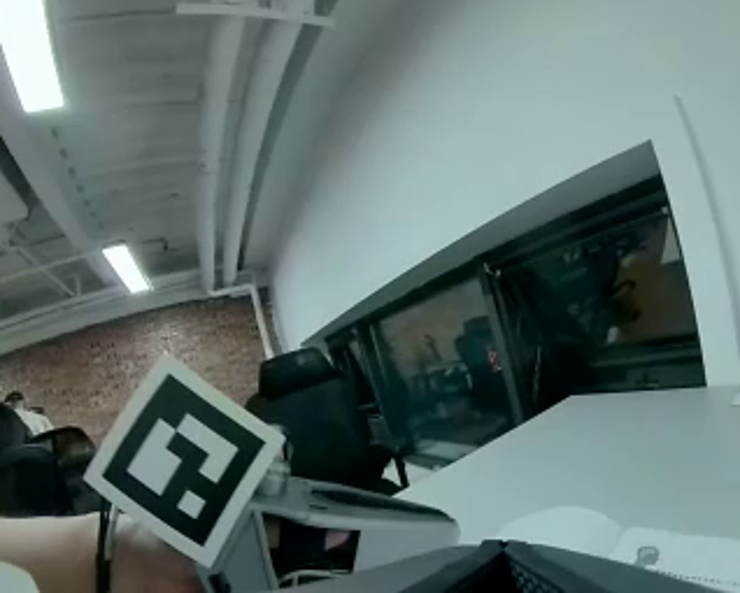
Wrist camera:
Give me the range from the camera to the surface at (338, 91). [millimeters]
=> 2195
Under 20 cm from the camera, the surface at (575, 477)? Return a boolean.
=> false
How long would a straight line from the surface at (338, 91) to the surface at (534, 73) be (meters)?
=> 1.540
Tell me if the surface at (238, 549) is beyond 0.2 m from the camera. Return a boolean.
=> false
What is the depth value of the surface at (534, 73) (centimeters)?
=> 93.2
